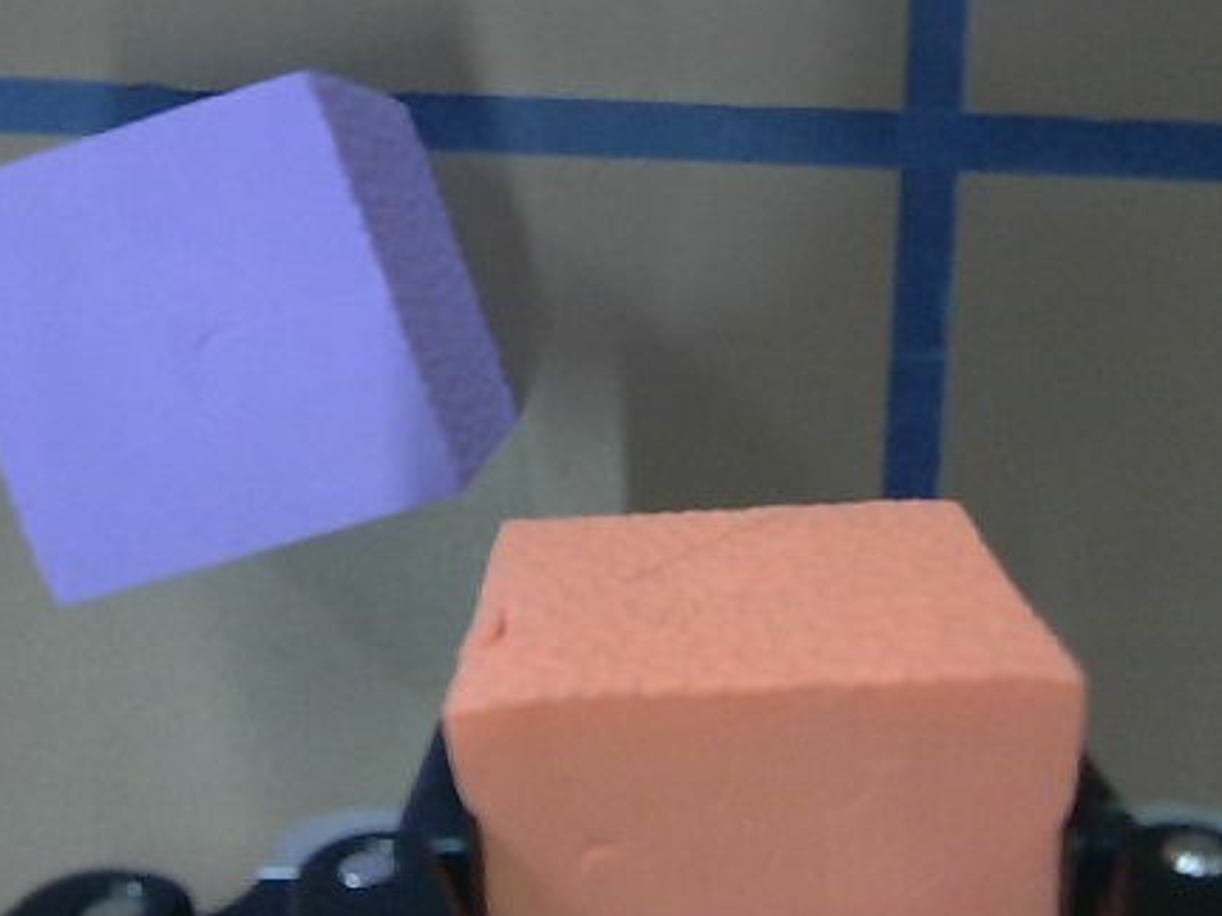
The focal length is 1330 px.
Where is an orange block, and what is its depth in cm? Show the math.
Pixel: (769, 744)
Edge pixels: (466, 801), (1067, 801)
Size in pixels = 1067 - 466 = 601 px
True size ≈ 5.4 cm
Depth = focal length * true size / size in pixels = 1330 * 5.4 / 601 = 12.0 cm
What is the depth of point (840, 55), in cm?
22.3
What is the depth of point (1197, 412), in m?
0.230
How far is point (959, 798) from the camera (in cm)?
11.9
